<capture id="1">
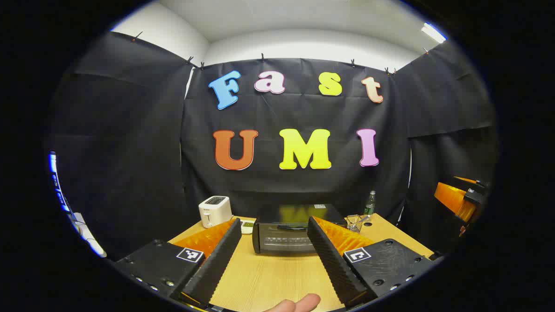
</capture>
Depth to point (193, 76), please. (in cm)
92.3
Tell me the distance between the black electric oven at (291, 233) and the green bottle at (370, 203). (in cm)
47.7
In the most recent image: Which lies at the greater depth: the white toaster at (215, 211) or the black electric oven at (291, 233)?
white toaster
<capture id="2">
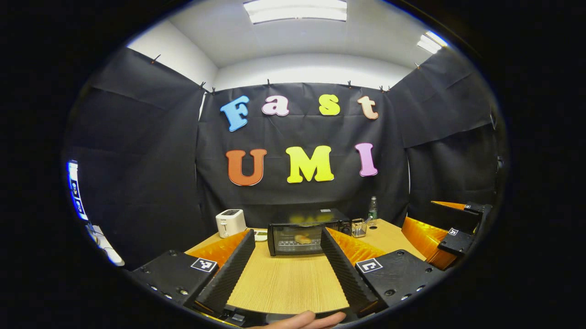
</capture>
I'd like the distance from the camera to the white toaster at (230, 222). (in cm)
63.4
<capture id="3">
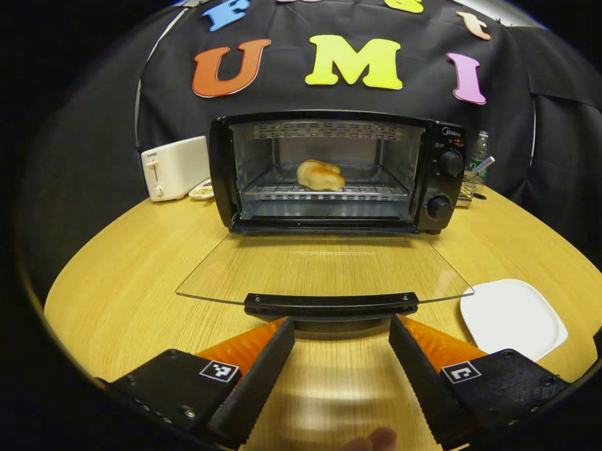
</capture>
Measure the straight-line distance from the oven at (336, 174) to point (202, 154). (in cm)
45.5
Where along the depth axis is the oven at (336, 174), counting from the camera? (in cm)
27.3
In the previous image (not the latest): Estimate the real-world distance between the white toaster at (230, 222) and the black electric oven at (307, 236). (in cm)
38.8
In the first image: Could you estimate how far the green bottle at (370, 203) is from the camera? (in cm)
62.8
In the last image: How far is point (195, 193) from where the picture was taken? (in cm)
45.0
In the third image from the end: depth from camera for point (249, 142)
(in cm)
91.6
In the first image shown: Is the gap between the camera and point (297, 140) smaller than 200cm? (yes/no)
yes
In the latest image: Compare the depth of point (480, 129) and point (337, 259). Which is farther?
point (480, 129)
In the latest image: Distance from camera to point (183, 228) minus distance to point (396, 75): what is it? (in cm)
-14.9
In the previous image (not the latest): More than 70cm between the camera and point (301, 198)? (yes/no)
yes
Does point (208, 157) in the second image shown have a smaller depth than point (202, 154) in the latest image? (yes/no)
no
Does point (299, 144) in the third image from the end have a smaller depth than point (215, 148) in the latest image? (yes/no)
no
